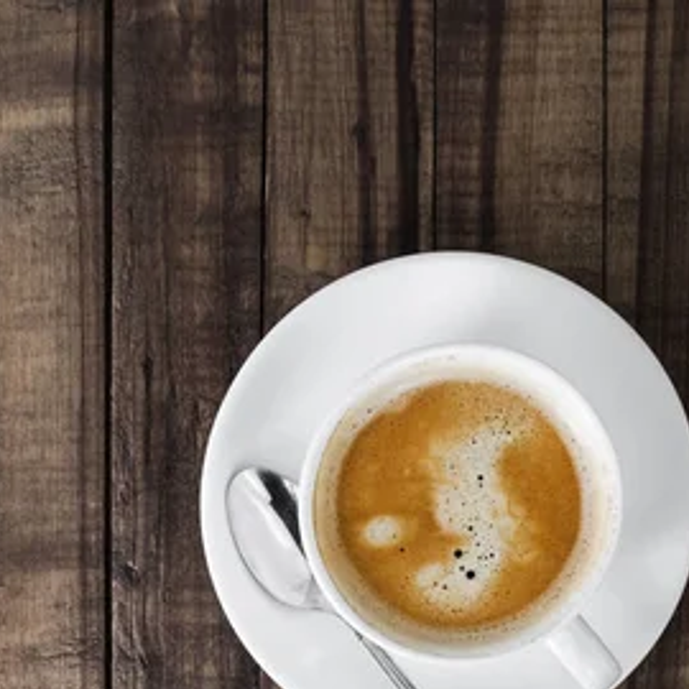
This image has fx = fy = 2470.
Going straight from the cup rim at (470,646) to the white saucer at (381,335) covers four inches.
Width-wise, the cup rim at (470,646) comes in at four inches.
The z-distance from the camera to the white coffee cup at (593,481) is twenty-eight inches.
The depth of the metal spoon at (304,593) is twenty-nine inches.
